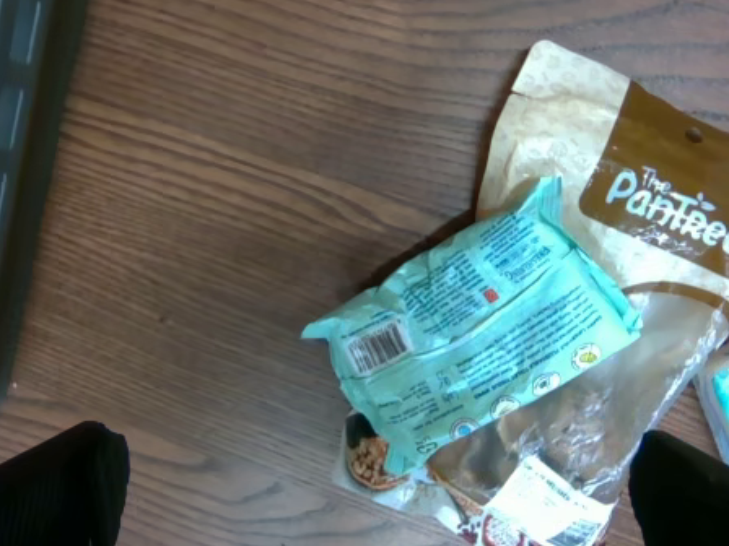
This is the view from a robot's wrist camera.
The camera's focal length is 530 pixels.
Is it the case that the spot at pixel (x=95, y=460) lies farther from the camera than the spot at pixel (x=650, y=199)? Answer in JSON.
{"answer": false}
Need depth of the spot at pixel (x=435, y=129) from the camera. (Unit: inches) Answer in JSON.
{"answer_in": 9.8}
Could you estimate how far the spot at pixel (x=654, y=390) is from the camera? (Unit: inches) Answer in JSON.
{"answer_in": 8.3}
Please tell me the depth of the spot at pixel (x=580, y=424) as seen from the camera. (Unit: inches) Answer in JSON.
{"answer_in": 8.6}
How distant is the spot at pixel (x=435, y=129) from the spot at pixel (x=163, y=134)? (Unit: inches) Answer in JSON.
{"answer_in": 5.3}
How far from the spot at pixel (x=650, y=199) is the spot at pixel (x=580, y=424)? (Unit: inches) Answer in JSON.
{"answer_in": 3.8}
distance from camera to the spot at pixel (x=163, y=134)? (Unit: inches) Answer in JSON.
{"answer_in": 10.5}
